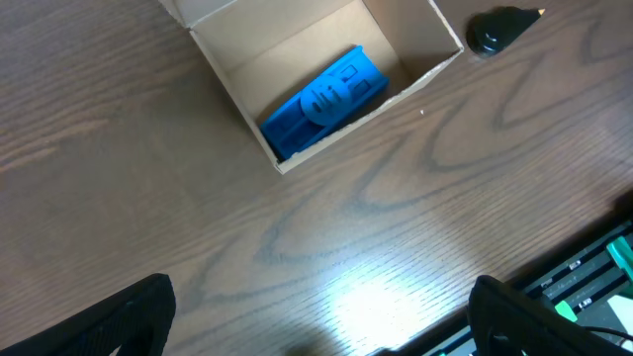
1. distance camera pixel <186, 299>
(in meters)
~0.346 meters
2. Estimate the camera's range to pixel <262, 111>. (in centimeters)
~36.2 centimeters
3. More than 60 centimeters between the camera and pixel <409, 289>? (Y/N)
N
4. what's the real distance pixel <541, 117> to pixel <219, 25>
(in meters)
~0.370 meters
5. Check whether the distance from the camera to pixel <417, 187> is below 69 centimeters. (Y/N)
Y
